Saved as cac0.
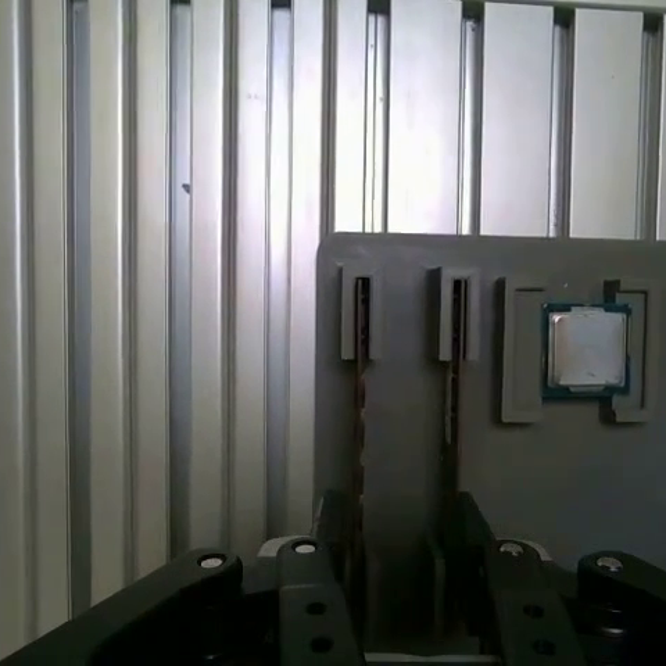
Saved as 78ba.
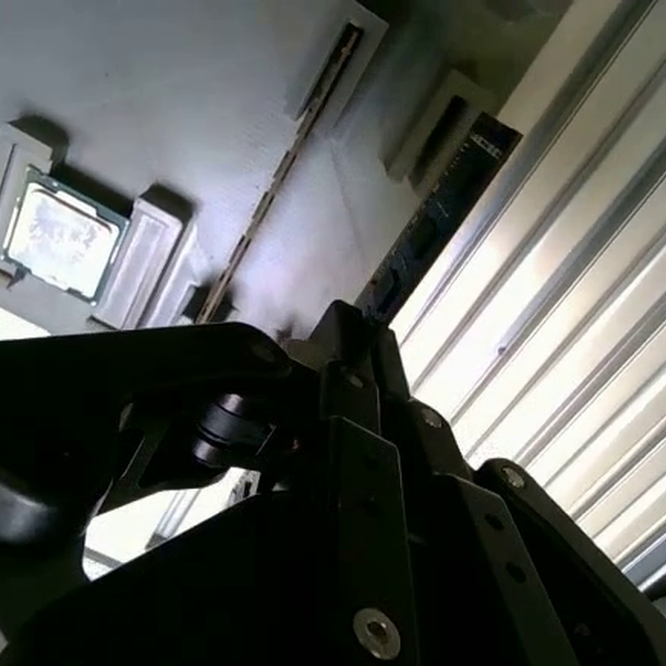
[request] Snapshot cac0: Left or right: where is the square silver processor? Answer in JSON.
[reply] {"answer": "right"}
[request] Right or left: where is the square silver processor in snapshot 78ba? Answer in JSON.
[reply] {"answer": "left"}
